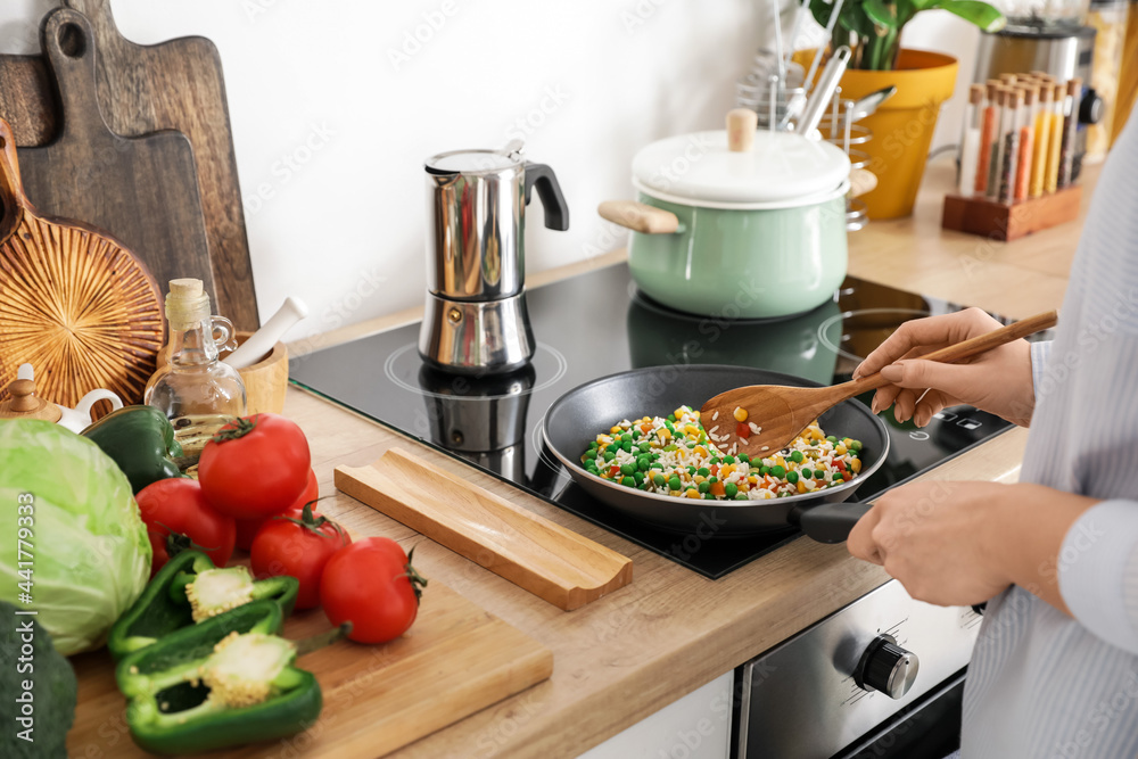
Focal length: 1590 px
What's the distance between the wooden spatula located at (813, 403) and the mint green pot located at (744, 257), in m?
0.27 m.
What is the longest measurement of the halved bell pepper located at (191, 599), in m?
0.11 m.
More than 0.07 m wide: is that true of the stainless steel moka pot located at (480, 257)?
Yes.
